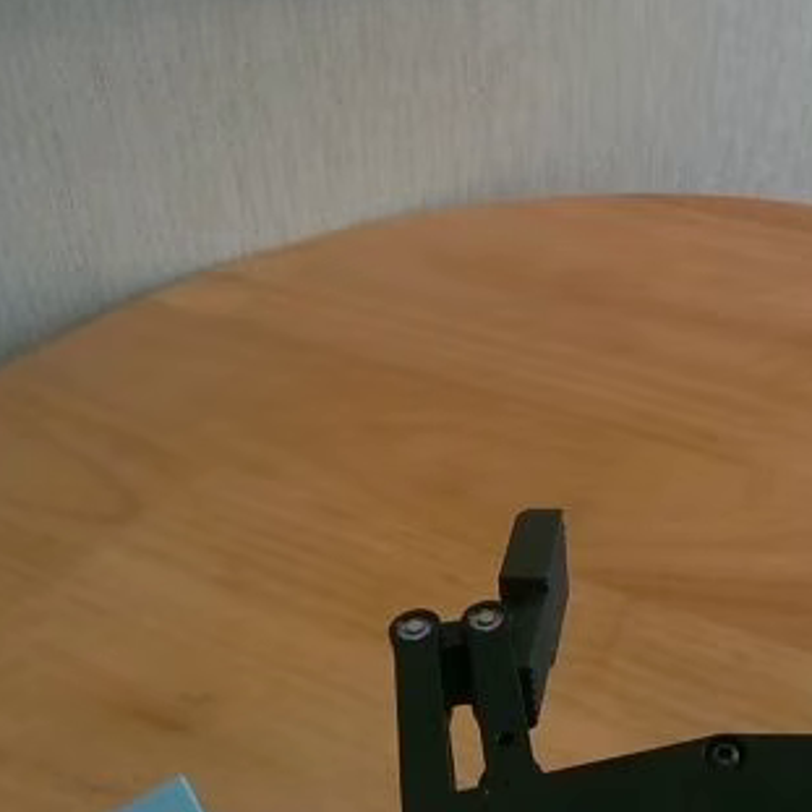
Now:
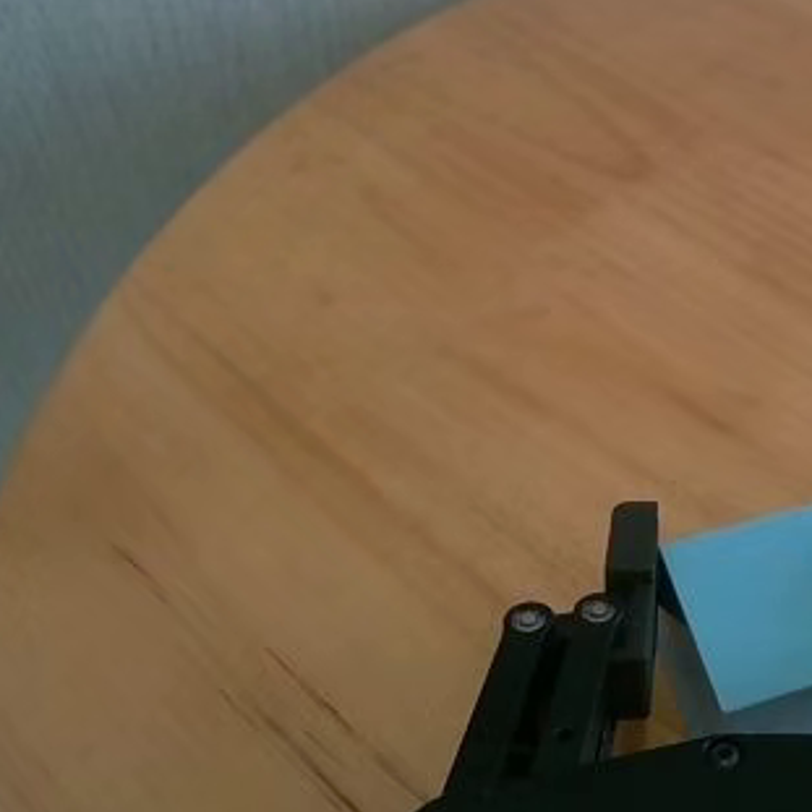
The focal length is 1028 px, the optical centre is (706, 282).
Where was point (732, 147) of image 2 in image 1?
[220, 471]
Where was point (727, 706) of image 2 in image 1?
out of view
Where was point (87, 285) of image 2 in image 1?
out of view
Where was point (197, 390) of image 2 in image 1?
out of view
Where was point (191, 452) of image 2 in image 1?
out of view
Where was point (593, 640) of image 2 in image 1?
on the gripper
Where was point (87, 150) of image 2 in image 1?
out of view
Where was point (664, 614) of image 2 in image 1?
out of view
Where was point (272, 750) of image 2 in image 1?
out of view
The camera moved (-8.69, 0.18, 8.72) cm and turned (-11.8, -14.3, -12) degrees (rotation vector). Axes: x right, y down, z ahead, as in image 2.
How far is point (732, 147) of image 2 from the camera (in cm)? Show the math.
In image 1: (220, 471)
Lens distortion: small
Without the rotation = (220, 471) rotated by (11.8, 14.3, 12) degrees = (503, 181)
Shift in x = 503 - 732 = -229 px
Pixels from centre = 503 - 706 = -203 px
Depth = (focal length · move right - pixels from centre · move ahead) / shift = (1028 · (-8.69) - (-203) · 8.72) / (-229) = (-8933.32 - (-1770.16)) / (-229) = -7163.16 / (-229) = 31.3 cm
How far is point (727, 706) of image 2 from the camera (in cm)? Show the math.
In image 1: out of view, so can't triangulate
Estimated depth ≈ 14.4 cm
